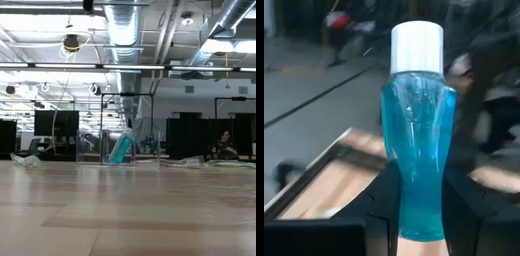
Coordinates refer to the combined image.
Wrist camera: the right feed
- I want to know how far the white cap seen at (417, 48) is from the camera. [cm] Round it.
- I'd say 10 centimeters.
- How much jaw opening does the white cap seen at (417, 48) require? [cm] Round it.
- Probably around 2 centimeters.
